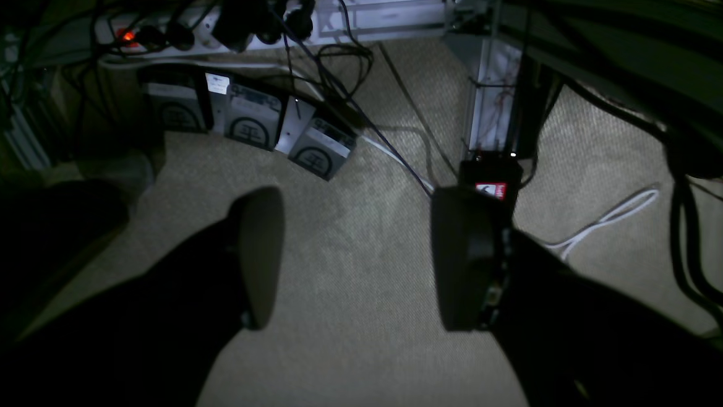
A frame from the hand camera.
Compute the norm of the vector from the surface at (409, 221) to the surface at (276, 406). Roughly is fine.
939 mm.
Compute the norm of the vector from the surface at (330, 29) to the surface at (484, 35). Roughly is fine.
229 mm.
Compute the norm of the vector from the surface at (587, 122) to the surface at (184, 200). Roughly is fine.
848 mm.
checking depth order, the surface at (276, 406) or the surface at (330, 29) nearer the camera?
The surface at (330, 29).
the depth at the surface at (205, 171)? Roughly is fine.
714 mm.
